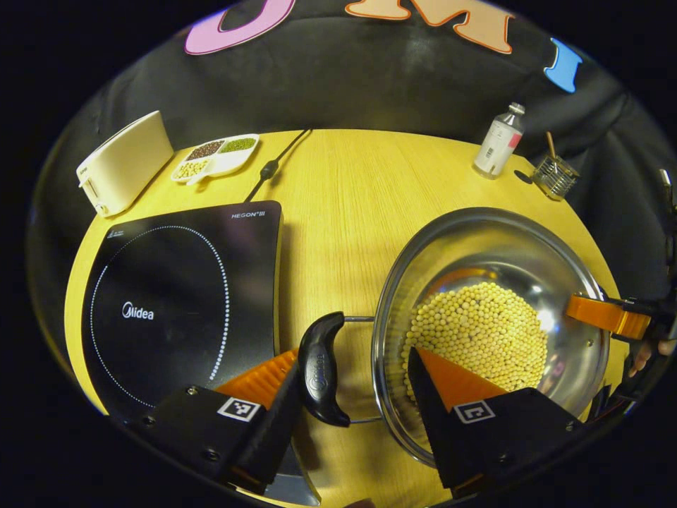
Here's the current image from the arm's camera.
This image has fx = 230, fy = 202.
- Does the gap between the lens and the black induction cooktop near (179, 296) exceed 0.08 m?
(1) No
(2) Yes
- 2
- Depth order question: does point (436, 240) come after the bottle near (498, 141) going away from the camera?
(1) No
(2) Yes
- 1
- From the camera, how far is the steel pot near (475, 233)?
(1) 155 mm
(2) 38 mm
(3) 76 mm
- 1
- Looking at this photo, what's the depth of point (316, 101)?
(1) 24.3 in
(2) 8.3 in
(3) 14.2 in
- 3
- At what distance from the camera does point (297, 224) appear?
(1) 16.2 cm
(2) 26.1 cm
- 2
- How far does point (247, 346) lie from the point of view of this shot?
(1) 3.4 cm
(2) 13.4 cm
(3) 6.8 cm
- 2
